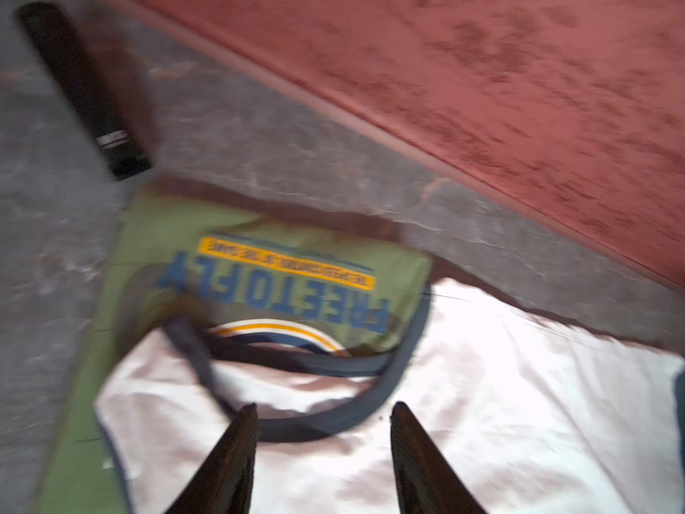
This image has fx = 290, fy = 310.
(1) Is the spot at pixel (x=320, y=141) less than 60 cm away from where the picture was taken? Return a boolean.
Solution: True
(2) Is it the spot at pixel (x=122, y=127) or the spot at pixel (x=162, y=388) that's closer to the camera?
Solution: The spot at pixel (x=162, y=388) is the nearer one.
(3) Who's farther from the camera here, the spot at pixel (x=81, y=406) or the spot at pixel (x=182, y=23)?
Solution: The farther one is the spot at pixel (x=182, y=23).
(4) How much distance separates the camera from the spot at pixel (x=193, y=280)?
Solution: 19.9 cm, roughly.
